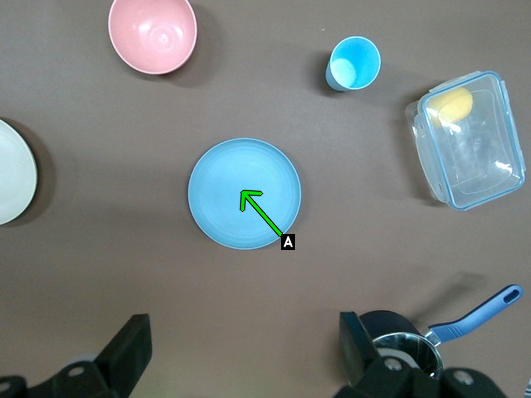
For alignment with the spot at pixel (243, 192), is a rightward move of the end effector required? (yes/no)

no

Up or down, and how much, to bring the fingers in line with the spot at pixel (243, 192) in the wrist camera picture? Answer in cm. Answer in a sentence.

Seen from the wrist camera, the spot at pixel (243, 192) sits off the gripper axis vertically, at 2.4 cm up.

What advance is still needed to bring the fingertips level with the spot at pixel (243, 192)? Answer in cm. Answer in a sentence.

The spot at pixel (243, 192) lies ahead of the gripper tips, along the gripper axis, by 42.8 cm.

